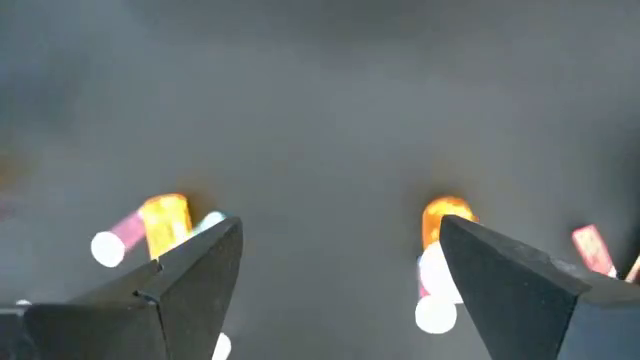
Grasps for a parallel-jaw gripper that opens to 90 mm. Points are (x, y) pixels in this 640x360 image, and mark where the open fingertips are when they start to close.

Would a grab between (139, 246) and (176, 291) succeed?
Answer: No

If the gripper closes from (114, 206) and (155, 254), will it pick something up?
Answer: Yes

